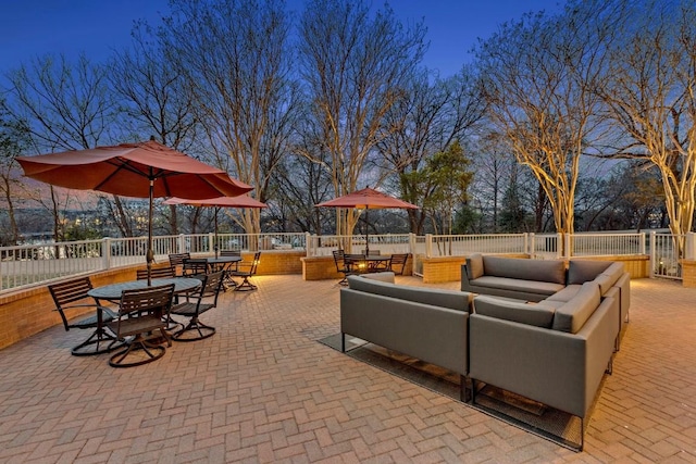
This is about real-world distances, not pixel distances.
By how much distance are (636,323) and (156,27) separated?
14648 mm

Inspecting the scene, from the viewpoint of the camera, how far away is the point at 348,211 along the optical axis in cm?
1038

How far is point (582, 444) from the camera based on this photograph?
6.77ft

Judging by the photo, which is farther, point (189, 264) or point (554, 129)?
point (554, 129)

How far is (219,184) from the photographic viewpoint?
4777 millimetres

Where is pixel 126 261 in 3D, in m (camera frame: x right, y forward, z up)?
(-4.85, 6.99, -0.64)

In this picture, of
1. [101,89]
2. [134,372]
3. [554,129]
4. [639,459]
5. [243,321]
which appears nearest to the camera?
[639,459]

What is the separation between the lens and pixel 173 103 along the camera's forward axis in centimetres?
1256

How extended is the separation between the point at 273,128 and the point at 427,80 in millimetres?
7960

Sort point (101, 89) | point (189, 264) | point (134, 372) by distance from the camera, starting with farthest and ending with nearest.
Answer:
point (101, 89), point (189, 264), point (134, 372)

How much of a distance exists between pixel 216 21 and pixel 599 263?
11.7 meters

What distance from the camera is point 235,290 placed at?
25.0 ft

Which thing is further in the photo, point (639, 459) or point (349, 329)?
point (349, 329)

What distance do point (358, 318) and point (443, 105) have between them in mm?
15346

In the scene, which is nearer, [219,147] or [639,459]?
[639,459]

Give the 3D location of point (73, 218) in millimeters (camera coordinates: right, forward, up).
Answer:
(-11524, 13391, 548)

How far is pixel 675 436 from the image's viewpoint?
218 cm

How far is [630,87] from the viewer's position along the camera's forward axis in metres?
8.36

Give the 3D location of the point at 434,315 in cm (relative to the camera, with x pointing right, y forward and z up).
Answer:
(78, 288, -76)

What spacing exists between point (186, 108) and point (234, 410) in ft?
42.3

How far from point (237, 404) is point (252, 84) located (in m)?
10.2

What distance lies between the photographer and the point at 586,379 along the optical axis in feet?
6.80

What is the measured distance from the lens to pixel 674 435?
219 cm
